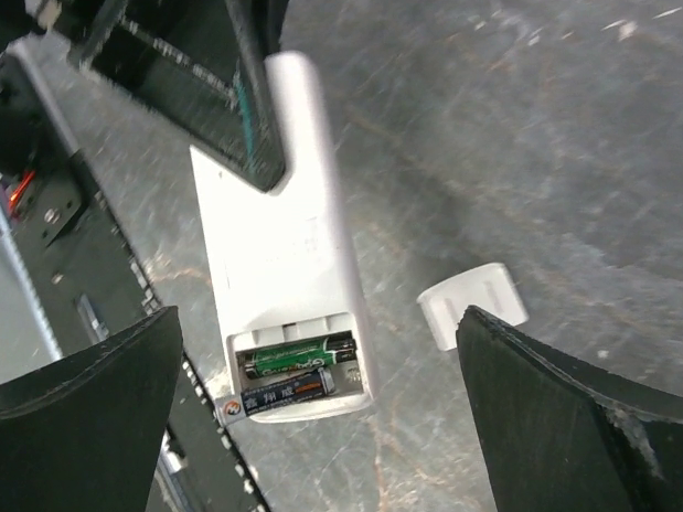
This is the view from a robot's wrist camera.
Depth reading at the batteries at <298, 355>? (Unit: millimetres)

169 mm.

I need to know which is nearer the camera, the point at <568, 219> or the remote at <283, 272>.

The remote at <283, 272>.

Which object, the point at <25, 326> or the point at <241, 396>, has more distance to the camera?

The point at <25, 326>.

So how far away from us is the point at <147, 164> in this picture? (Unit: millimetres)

374 mm.

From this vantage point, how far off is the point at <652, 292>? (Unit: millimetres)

230 mm.

